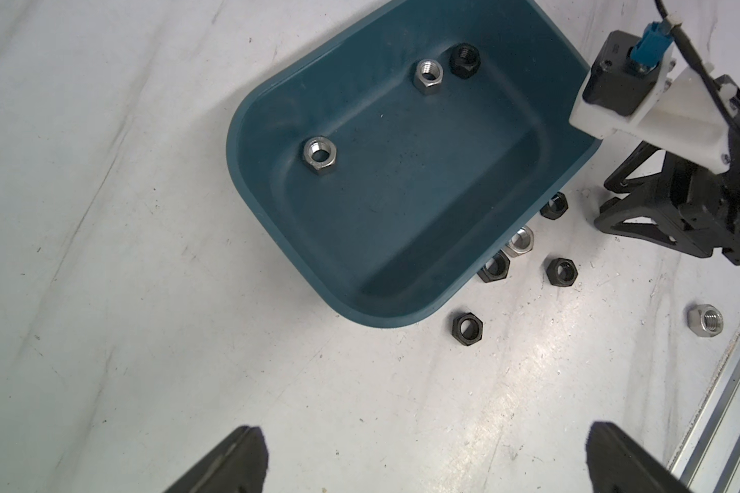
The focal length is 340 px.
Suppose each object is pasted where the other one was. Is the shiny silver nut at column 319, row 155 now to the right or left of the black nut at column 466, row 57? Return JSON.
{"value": "right"}
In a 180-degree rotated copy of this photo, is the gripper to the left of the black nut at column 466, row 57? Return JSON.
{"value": "no"}
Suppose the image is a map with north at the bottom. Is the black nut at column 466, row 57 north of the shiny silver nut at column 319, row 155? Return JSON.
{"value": "no"}
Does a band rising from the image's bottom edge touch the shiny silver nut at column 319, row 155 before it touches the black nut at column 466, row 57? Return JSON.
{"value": "yes"}
